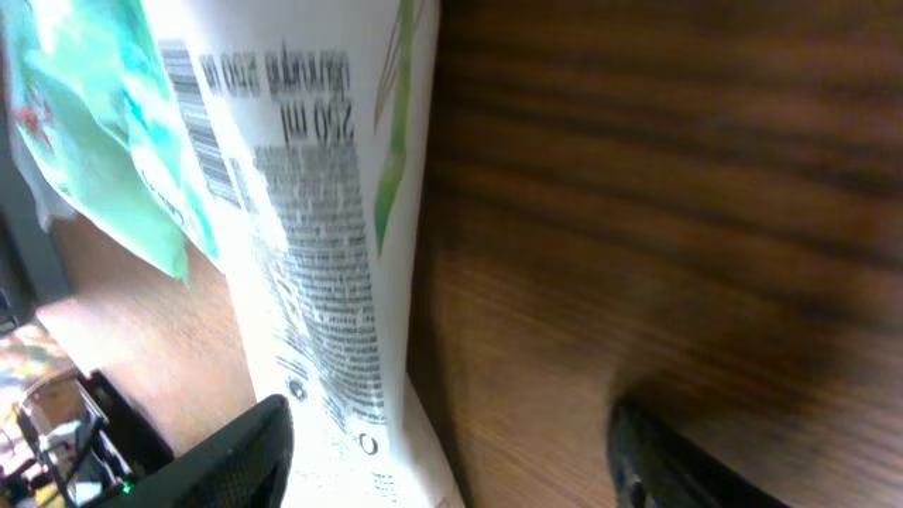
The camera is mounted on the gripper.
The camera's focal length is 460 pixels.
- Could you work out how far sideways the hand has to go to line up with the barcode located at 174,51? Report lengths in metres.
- Looks like 0.039m left.
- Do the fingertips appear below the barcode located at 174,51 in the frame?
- Yes.
